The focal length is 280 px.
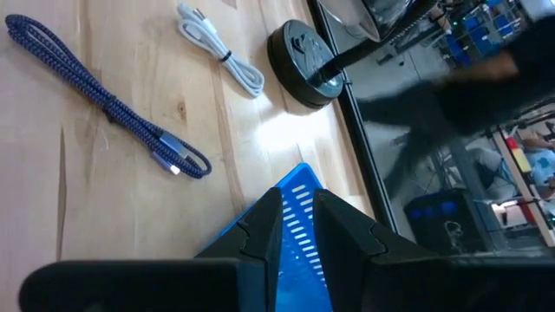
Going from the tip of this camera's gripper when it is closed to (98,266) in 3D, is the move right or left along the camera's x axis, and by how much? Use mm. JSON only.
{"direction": "left", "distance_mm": 33}

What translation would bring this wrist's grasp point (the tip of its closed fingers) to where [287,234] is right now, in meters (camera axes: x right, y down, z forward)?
(0.000, 0.057, 0.154)

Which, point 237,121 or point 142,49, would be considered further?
point 237,121

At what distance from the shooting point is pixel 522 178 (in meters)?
2.148

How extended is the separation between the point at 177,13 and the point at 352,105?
0.281 meters

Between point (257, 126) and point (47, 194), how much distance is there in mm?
188

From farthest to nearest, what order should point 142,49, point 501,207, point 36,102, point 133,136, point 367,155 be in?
point 501,207
point 367,155
point 142,49
point 133,136
point 36,102

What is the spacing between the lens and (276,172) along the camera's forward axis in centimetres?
29.5

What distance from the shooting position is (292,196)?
23.8cm

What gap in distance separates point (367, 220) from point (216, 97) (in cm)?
22.9

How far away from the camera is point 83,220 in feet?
0.542

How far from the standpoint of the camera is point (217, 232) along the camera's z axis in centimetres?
22.2

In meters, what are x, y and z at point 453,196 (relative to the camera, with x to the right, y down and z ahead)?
(1.377, 0.330, 2.168)

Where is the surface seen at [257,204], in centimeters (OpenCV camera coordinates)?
(-0.6, 1.6, 8.9)

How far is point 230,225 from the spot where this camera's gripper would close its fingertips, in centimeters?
13.2

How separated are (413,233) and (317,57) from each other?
93.63 inches

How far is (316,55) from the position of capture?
395 millimetres

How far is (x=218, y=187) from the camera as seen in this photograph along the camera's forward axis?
0.239m

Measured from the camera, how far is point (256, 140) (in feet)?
0.958

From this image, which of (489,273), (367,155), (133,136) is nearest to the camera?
(489,273)

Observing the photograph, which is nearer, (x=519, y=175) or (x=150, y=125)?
(x=150, y=125)

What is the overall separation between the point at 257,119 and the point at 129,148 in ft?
0.458

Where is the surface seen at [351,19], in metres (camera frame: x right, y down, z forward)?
(0.063, -0.111, 0.232)

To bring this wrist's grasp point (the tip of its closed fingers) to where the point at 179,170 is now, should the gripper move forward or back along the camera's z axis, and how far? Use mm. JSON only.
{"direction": "forward", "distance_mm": 103}

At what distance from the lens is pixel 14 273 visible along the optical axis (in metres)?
0.138

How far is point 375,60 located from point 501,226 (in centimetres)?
204.9
